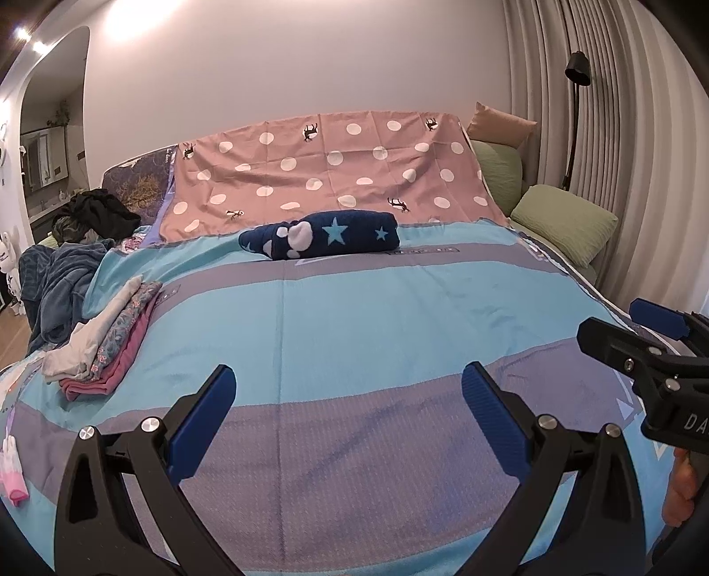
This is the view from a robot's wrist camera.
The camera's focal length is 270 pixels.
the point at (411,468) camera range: 18.0 cm
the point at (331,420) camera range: 22.6 cm
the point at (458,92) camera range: 113.3 cm
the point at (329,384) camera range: 26.4 cm
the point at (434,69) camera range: 106.7 cm
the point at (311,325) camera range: 34.8 cm
